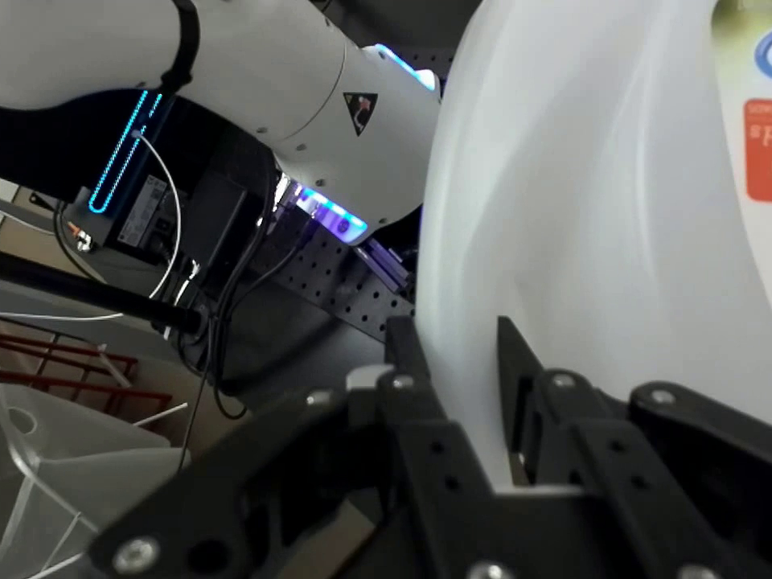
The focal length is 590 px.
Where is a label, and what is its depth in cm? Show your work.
Position in the image: (154, 187)
Opposite edges: (127, 244), (159, 179)
Size in the image = sqrt((159 - 127)^2 + (244 - 179)^2) = 72 px
True size ≈ 10.1 cm
Distance from the camera = focal length * true size / size in the image = 590 * 10.1 / 72 = 82.8 cm
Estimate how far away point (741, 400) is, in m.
0.167
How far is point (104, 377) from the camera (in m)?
2.096
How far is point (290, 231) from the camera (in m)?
0.604
